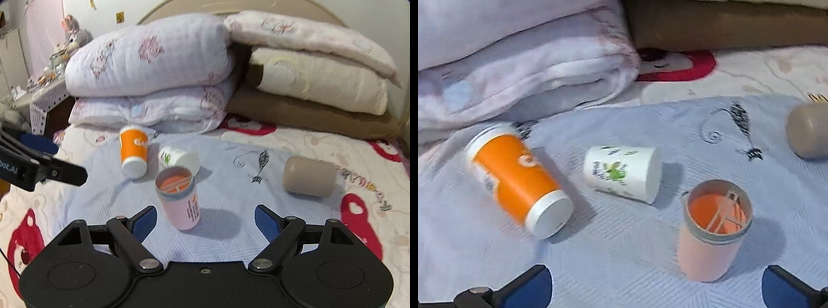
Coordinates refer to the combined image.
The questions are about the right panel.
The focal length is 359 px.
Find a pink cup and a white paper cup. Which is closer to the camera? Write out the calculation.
Pink cup: pixel (714, 233), depth ≈ 28.4 cm
White paper cup: pixel (623, 173), depth ≈ 39.1 cm
Compare the depths: 28.4 < 39.1
Closer to the camera: pink cup
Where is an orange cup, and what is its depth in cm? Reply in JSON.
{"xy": [520, 180], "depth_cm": 37.0}
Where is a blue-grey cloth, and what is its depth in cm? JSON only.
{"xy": [601, 274], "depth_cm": 37.8}
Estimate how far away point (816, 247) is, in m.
0.399
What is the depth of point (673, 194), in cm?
44.1
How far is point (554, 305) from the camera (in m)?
0.354
